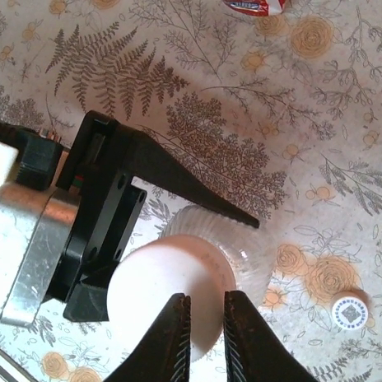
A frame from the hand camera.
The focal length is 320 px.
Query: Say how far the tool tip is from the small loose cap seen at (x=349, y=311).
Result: Approximately 21.9 centimeters.
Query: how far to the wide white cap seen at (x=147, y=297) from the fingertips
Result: 1.9 centimeters in a straight line.
